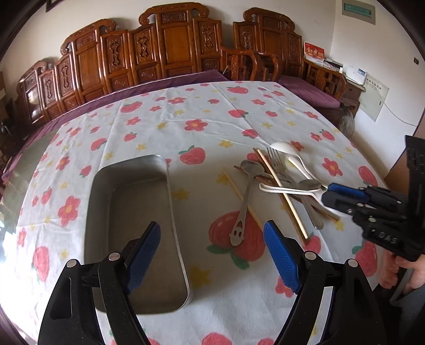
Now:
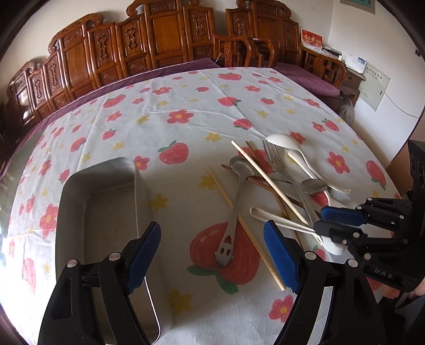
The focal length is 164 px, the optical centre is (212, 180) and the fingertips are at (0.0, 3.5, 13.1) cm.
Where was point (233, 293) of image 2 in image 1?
[245, 268]
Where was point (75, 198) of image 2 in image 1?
[104, 190]
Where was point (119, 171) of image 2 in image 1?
[149, 166]
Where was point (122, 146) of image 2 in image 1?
[145, 148]
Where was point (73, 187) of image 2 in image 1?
[103, 179]
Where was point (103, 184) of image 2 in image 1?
[131, 178]
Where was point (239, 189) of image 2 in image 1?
[249, 185]
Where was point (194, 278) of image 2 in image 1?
[212, 256]
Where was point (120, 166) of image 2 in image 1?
[150, 163]
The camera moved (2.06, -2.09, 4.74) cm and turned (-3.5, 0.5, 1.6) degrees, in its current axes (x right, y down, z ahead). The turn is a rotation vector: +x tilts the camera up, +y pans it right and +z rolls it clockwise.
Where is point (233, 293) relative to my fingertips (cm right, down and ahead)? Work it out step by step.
Same point in image 1: (245, 268)
Lens distortion: too large to triangulate
Estimated depth ≈ 14.3 cm
Right of the camera ≈ 2.3 cm
Down from the camera ≈ 12.0 cm
Offset = (right, down, depth) − fingertips = (2.3, 12.0, 14.3) − (0.0, 3.5, 13.1) = (2.3, 8.5, 1.2) cm
Would the fingertips close on that exact spot? no
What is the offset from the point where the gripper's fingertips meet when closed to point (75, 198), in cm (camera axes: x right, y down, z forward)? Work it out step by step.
Same point in image 1: (104, 190)
Lens distortion: too large to triangulate
Estimated depth ≈ 17.4 cm
Right of the camera ≈ -19.7 cm
Down from the camera ≈ 2.6 cm
Offset = (right, down, depth) − fingertips = (-19.7, 2.6, 17.4) − (0.0, 3.5, 13.1) = (-19.7, -0.9, 4.3) cm
Would the fingertips close on that exact spot? no
